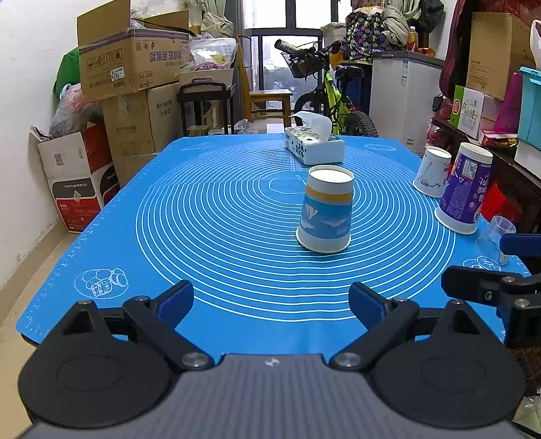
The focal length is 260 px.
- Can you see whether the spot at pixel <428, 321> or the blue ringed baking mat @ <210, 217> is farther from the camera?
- the blue ringed baking mat @ <210, 217>
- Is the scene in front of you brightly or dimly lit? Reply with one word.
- Brightly
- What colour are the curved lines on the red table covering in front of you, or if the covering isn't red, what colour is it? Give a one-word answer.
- Blue
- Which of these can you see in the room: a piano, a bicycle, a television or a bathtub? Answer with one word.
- Bicycle
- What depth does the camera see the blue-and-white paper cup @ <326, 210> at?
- 26.4 centimetres
